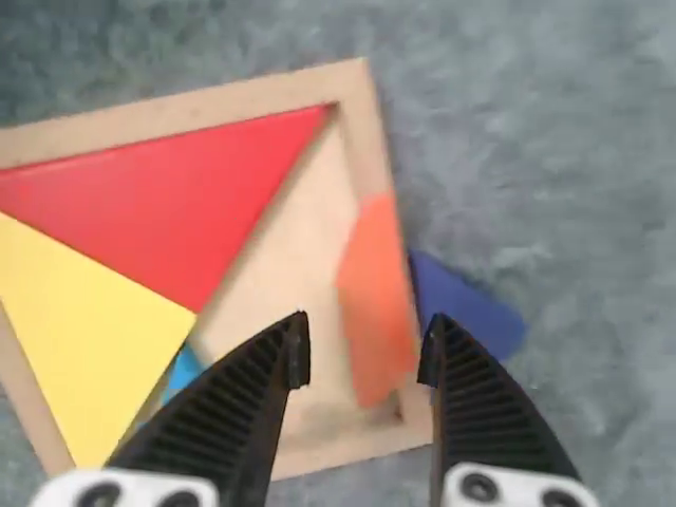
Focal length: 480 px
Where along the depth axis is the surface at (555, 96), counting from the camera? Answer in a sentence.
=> Its depth is about 14.7 cm.
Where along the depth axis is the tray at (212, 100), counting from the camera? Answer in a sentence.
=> Its depth is about 13.1 cm.
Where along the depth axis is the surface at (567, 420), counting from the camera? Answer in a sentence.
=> Its depth is about 18.0 cm.
